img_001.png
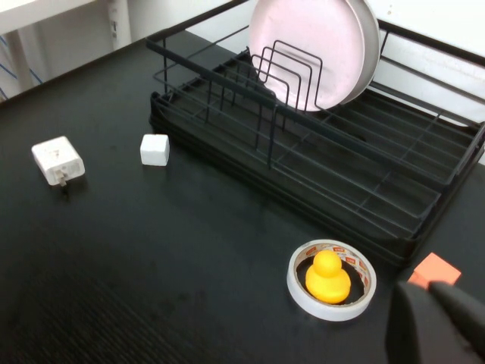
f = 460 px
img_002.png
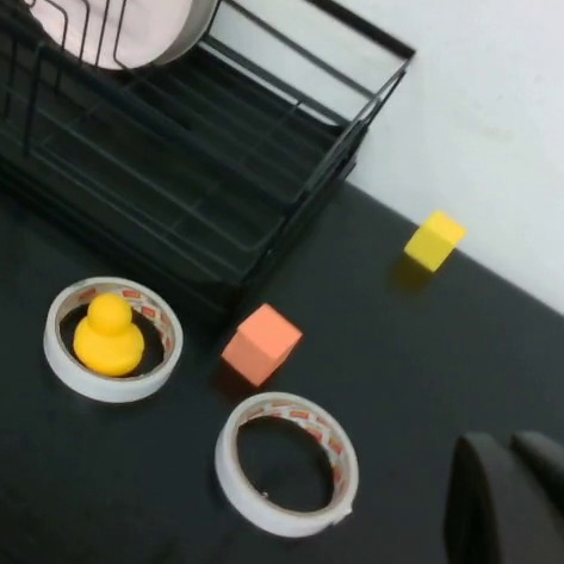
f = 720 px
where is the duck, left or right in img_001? right
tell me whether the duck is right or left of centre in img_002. left
